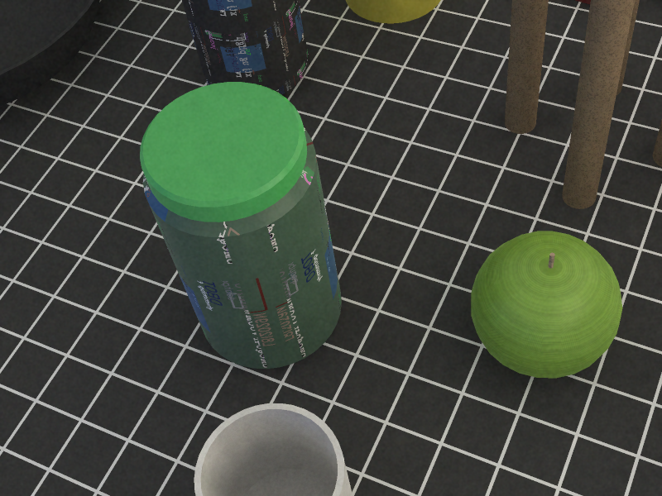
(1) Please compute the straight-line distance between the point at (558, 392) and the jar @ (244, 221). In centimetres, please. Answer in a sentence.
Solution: The distance from the point at (558, 392) to the jar @ (244, 221) is 20.4 centimetres.
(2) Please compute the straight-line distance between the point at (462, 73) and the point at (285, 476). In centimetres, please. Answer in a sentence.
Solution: The distance from the point at (462, 73) to the point at (285, 476) is 31.3 centimetres.
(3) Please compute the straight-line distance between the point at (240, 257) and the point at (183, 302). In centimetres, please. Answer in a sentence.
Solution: The distance from the point at (240, 257) to the point at (183, 302) is 13.9 centimetres.
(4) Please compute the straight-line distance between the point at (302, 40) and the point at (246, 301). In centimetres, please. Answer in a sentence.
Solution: The distance from the point at (302, 40) to the point at (246, 301) is 24.3 centimetres.
